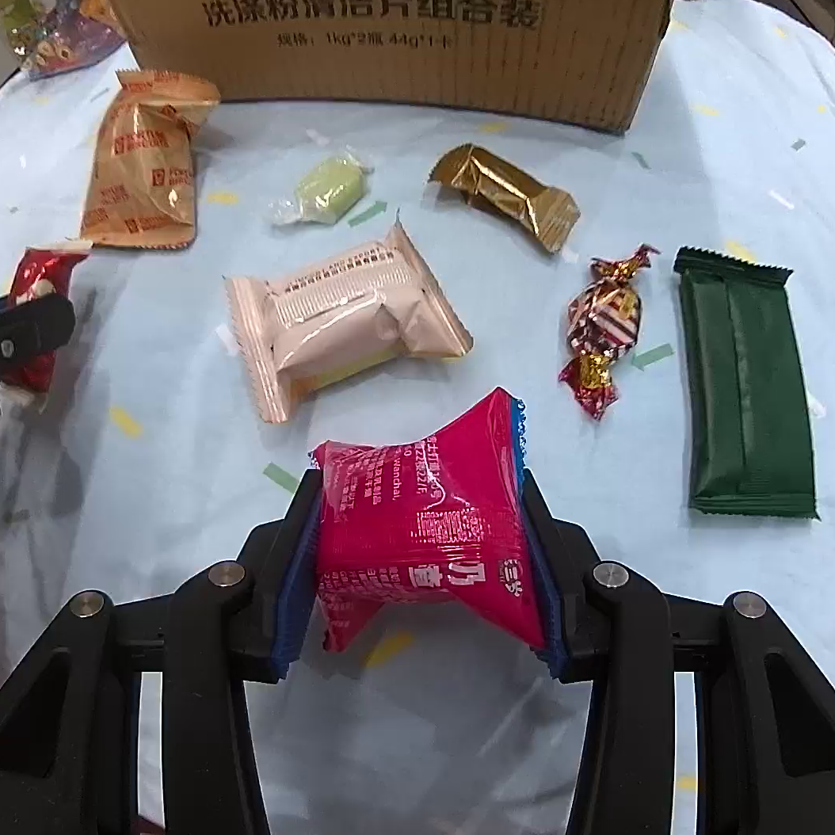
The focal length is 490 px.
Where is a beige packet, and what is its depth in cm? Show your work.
Position in the image: (371, 303)
Opposite edges: (241, 354), (440, 288)
Apparent span = sqrt((440 - 241)^2 + (354 - 288)^2) = 210 px
Real span: about 5.8 cm
Distance = focal length * real span / apparent span = 490 * 5.8 / 210 = 13.5 cm
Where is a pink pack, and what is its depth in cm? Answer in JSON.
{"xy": [420, 522], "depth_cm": 8.4}
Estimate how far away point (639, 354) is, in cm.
14.5
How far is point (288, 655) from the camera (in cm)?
6.5
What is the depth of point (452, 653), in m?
0.113
